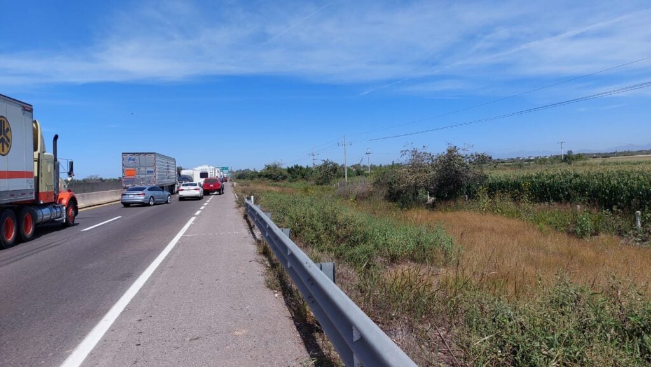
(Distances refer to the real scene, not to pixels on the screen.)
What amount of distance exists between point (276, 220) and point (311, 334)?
789 centimetres

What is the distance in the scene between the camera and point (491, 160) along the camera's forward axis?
1025 inches

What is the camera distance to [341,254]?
8.70m

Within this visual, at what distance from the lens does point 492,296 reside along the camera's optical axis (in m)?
4.93

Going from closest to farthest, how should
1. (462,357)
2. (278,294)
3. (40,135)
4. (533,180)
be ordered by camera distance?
(462,357) < (278,294) < (40,135) < (533,180)

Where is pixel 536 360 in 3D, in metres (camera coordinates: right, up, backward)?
(1.57, -1.32, -3.32)

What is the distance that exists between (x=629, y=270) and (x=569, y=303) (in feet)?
14.3

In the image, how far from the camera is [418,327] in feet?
14.7

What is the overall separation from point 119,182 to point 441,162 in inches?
1238

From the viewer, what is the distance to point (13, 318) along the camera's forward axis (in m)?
5.79

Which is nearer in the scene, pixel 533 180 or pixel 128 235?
pixel 128 235

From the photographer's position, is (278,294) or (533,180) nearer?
(278,294)

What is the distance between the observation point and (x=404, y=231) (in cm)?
1009

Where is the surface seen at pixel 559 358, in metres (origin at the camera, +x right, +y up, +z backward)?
(1.76, -1.31, -3.34)

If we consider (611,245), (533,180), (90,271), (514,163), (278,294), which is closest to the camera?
(278,294)

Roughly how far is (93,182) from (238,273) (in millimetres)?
31033

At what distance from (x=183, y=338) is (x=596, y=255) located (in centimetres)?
933

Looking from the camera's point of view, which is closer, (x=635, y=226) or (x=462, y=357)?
(x=462, y=357)

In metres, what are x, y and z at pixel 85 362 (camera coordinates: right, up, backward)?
(-2.32, -1.73, -4.31)

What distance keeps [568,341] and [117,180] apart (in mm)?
45994

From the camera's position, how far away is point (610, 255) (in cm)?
1027

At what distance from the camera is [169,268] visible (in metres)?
8.71

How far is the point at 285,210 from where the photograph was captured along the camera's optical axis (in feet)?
44.4
